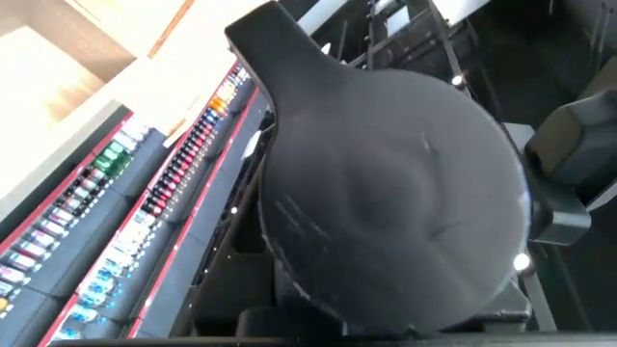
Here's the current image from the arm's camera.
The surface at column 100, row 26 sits 761 millimeters from the camera.
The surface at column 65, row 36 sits 781 millimeters from the camera.
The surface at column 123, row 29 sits 770 millimeters from the camera.
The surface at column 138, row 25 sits 759 millimeters from the camera.
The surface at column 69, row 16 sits 746 millimeters from the camera.
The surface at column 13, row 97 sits 685 millimeters from the camera.
